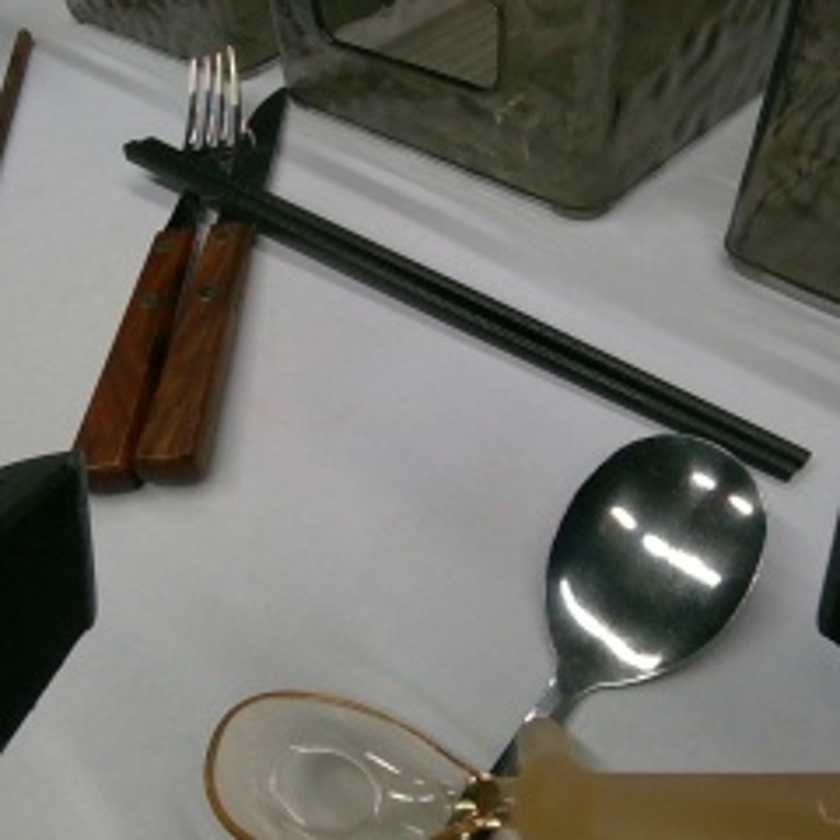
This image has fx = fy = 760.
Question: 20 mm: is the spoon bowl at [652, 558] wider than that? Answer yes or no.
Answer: Yes

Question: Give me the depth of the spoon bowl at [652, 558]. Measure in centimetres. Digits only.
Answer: 14.2

